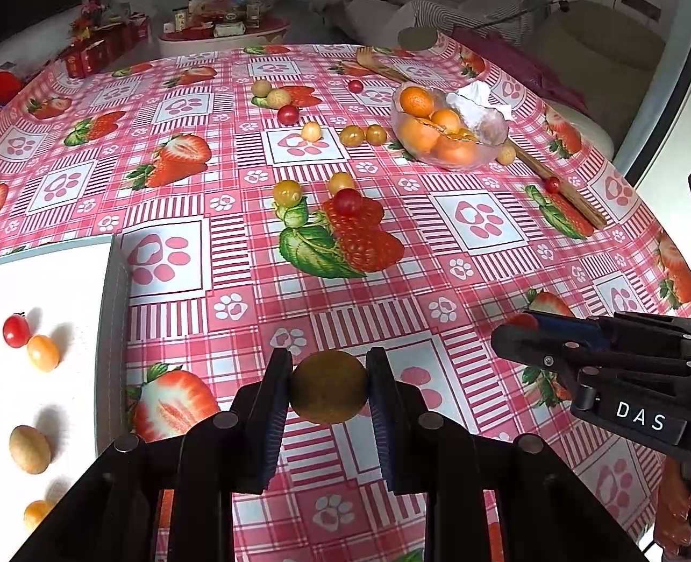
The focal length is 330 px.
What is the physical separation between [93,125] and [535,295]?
51.3 cm

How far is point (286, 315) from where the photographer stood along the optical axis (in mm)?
188

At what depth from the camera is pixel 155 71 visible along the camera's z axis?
408mm

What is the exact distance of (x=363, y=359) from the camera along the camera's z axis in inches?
6.99

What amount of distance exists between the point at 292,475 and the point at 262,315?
0.090m

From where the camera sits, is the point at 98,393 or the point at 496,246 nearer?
the point at 98,393

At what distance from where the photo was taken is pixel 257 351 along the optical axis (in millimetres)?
172

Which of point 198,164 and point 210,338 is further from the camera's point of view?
point 198,164

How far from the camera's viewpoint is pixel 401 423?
76mm

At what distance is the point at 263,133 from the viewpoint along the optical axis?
30.1cm

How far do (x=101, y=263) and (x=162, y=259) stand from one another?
0.043m

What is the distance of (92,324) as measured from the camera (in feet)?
0.513

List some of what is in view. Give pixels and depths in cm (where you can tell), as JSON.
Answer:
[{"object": "pink checked tablecloth", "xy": [477, 254], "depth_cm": 23.9}, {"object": "white tray", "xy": [111, 314], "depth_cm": 14.2}, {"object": "brown-green kiwi", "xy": [329, 387], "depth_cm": 10.2}, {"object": "red tomato", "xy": [15, 331]}]

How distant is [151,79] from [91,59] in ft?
8.957

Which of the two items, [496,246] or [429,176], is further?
[429,176]

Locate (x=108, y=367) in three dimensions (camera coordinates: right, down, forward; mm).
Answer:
(-113, 43, 127)

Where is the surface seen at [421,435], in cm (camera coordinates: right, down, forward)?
(1.8, 3.7, 7.2)

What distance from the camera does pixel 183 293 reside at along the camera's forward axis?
18.6 centimetres
